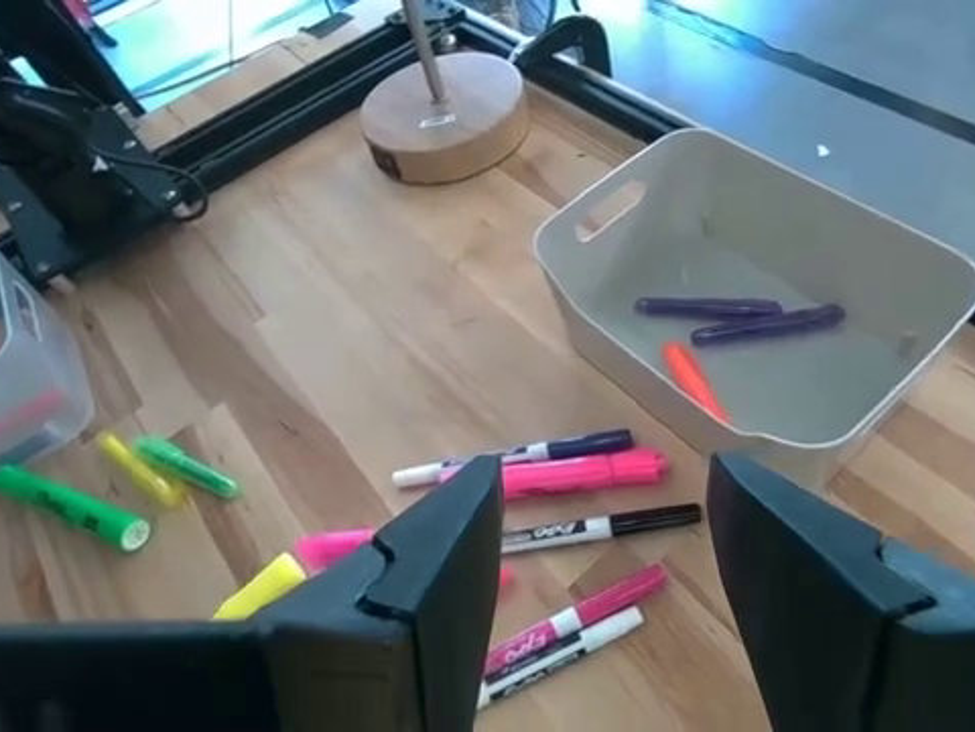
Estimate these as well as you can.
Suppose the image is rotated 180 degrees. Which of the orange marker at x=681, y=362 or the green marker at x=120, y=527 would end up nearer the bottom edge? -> the orange marker
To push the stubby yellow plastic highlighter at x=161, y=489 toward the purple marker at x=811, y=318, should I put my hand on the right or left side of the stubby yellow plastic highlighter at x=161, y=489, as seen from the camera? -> left
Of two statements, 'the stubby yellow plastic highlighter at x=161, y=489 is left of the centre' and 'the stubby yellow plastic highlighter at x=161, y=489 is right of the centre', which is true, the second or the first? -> the first
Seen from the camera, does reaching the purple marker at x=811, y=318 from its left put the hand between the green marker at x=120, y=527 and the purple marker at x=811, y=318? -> yes
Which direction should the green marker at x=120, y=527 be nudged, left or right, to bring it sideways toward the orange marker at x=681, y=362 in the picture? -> right
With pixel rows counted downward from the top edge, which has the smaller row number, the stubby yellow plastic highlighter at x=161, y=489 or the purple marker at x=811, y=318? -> the purple marker
